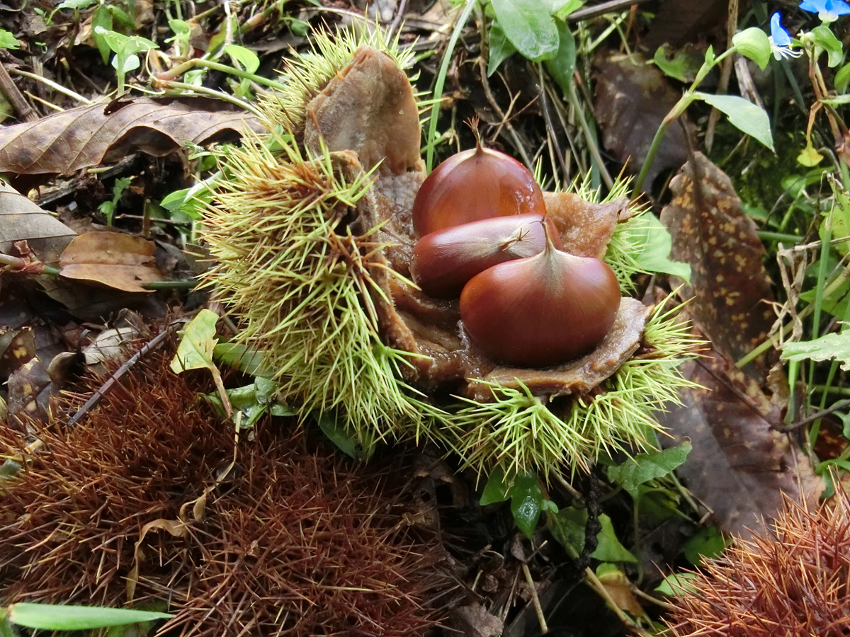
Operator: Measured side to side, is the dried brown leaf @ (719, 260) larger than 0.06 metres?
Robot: No
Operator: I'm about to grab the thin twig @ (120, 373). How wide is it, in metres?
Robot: 0.002 metres
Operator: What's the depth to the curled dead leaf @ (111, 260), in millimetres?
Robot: 184 millimetres
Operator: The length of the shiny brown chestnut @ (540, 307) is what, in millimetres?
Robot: 29 millimetres
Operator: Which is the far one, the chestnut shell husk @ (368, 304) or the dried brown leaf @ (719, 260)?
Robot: The dried brown leaf
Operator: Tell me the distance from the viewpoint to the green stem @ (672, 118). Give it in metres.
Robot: 0.190 metres
